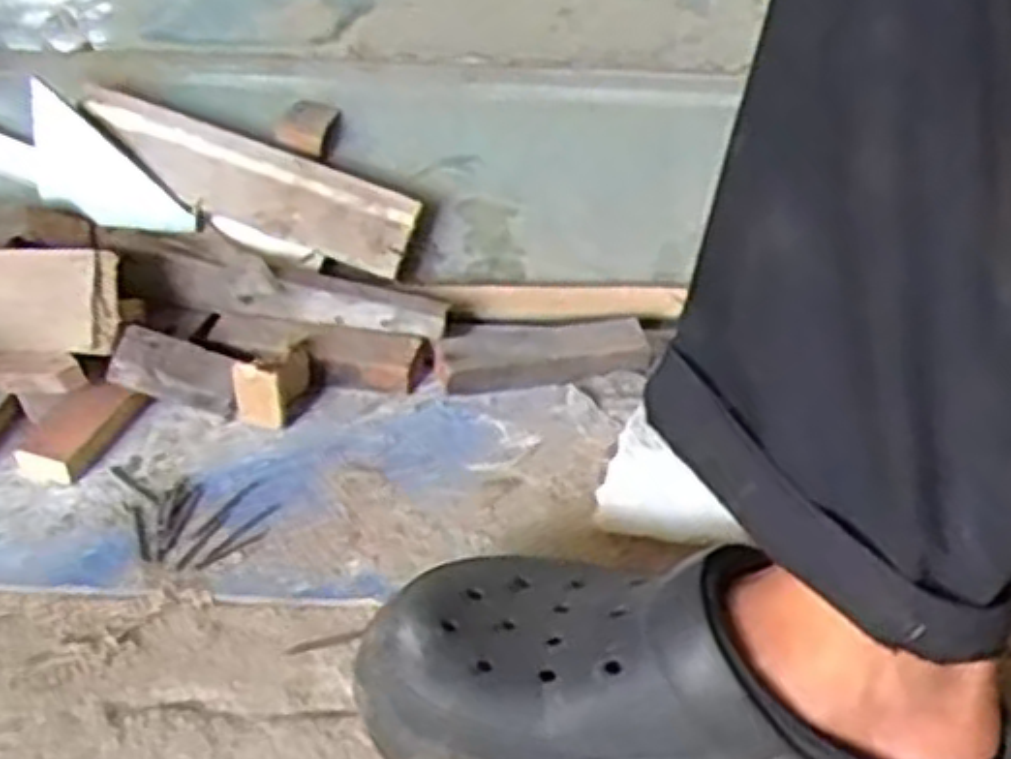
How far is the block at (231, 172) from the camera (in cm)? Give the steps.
Edge pixels: (83, 108), (417, 228)
True span ≈ 21.7 cm
Span in pixels = sqrt((417 - 83)^2 + (228 - 108)^2) = 355 px
Focal length ≈ 1230 px
Depth = focal length * true span / span in pixels = 1230 * 21.7 / 355 = 75.2 cm
